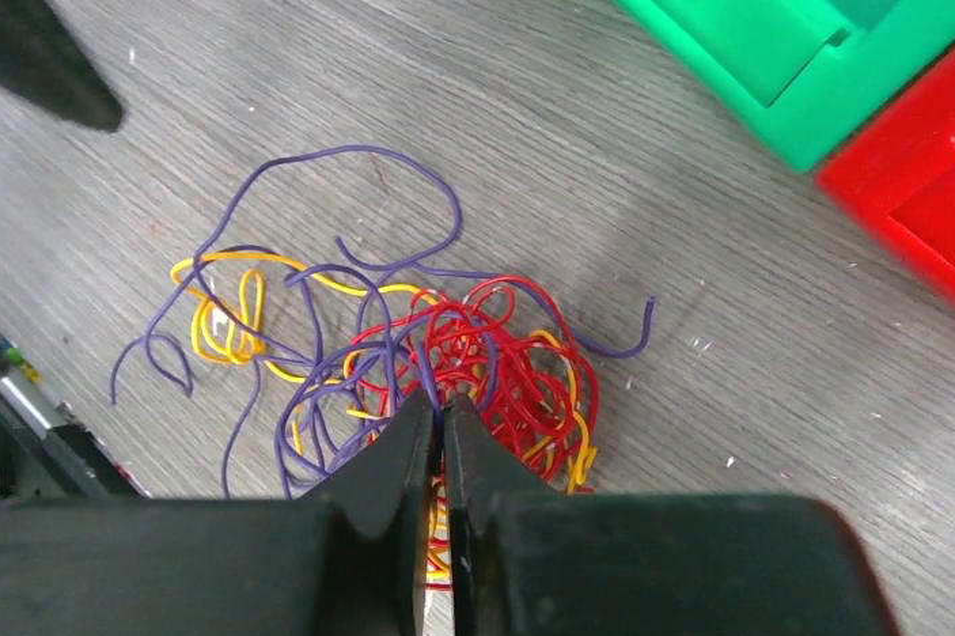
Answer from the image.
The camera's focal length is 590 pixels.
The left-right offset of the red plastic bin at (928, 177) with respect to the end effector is 3.6 inches to the right.
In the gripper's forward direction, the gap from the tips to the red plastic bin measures 0.3 inches.
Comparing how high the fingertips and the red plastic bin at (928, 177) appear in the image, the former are lower.
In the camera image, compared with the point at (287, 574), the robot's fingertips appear higher.
